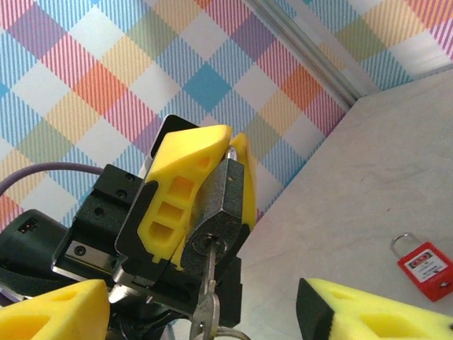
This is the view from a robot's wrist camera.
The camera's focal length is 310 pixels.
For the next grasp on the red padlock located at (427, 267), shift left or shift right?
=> Right
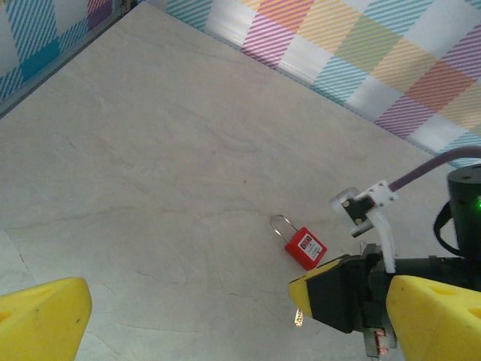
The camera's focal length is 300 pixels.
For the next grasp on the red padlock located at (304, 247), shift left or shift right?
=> Right
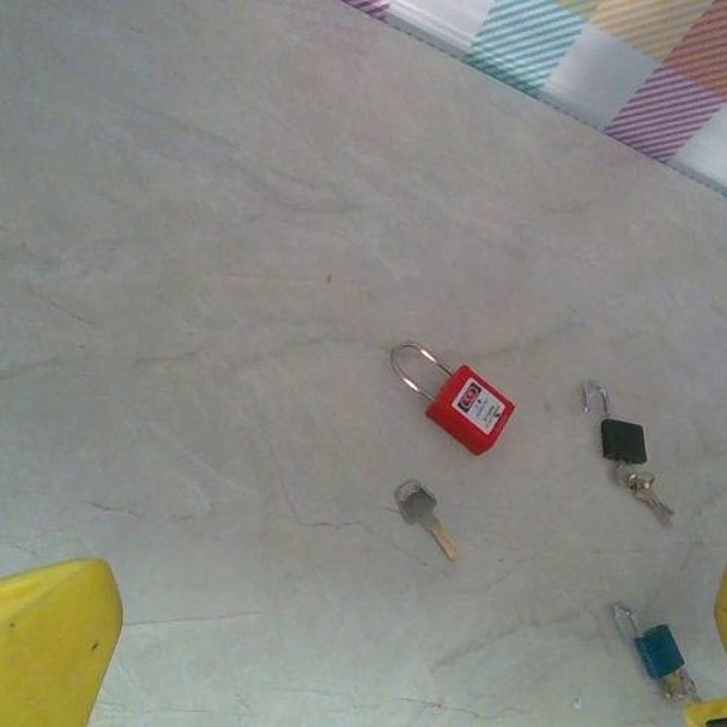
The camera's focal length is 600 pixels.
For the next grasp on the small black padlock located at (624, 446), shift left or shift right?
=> Right
